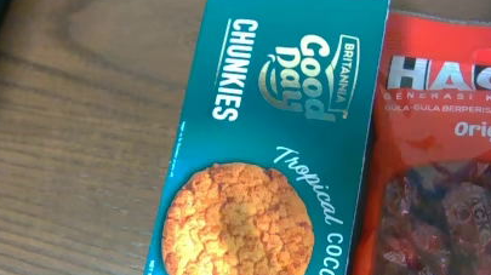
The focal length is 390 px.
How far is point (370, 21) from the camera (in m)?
0.163
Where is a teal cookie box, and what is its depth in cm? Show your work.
Location: (277, 113)
Opposite edges: (170, 166), (357, 198)
Apparent size = √((357 − 170)² + (198 − 166)²) = 190 px
True size ≈ 7.7 cm
Distance from the camera = focal length × true size / apparent size = 390 × 7.7 / 190 = 15.8 cm
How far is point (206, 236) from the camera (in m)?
0.157
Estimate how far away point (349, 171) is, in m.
0.152
